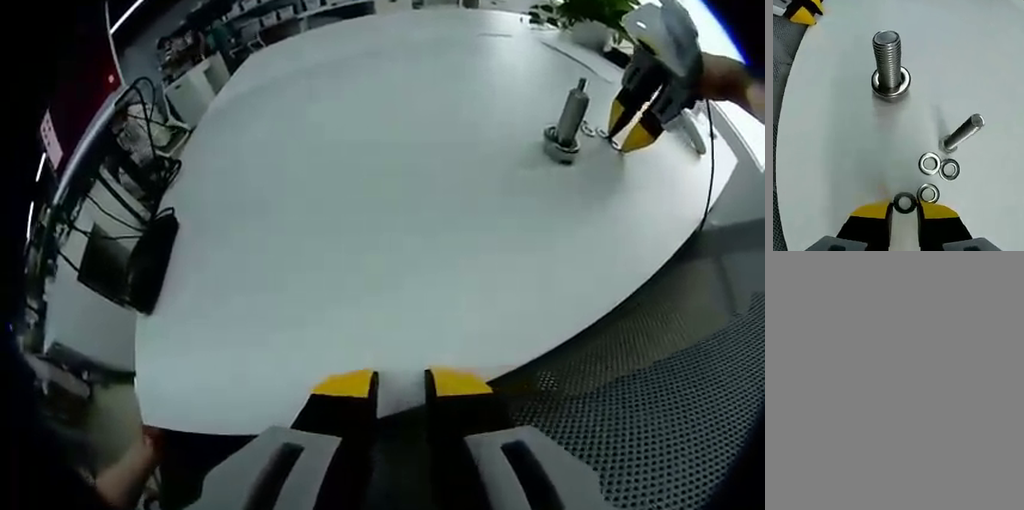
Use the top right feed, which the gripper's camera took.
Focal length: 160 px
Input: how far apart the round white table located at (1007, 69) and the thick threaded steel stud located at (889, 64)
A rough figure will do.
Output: They're about 18 cm apart.
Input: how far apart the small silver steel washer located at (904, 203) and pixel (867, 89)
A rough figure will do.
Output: They're about 11 cm apart.
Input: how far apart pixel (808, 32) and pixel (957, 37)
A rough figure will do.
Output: They're about 24 cm apart.
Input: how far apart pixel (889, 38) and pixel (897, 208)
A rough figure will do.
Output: They're about 13 cm apart.
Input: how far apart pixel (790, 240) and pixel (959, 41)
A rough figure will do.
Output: They're about 32 cm apart.
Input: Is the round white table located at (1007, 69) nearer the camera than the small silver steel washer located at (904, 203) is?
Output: no
